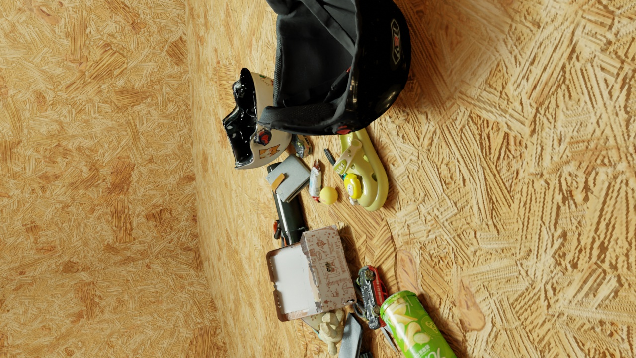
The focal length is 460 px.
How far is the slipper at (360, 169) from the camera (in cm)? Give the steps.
Edges: (342, 134), (378, 209)
Physical size across the line of sight ≈ 15.3 cm
Size in the image = √((378 - 342)² + (209 - 134)²) = 83 px
Distance = focal length · physical size / size in the image = 460 · 15.3 / 83 = 84.8 cm
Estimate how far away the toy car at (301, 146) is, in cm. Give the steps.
Edges: (293, 134), (304, 157)
Physical size across the line of sight ≈ 6.4 cm
Size in the image = √((304 - 293)² + (157 - 134)²) = 25 px
Distance = focal length · physical size / size in the image = 460 · 6.4 / 25 = 117.8 cm
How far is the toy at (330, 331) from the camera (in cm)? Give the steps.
Edges: (338, 308), (331, 355)
Physical size across the line of sight ≈ 10.9 cm
Size in the image = √((338 - 331)² + (355 - 308)²) = 48 px
Distance = focal length · physical size / size in the image = 460 · 10.9 / 48 = 104.5 cm
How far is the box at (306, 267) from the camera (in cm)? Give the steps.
Edges: (303, 232), (323, 312)
Physical size across the line of sight ≈ 19.2 cm
Size in the image = √((323 - 303)² + (312 - 232)²) = 82 px
Distance = focal length · physical size / size in the image = 460 · 19.2 / 82 = 107.7 cm
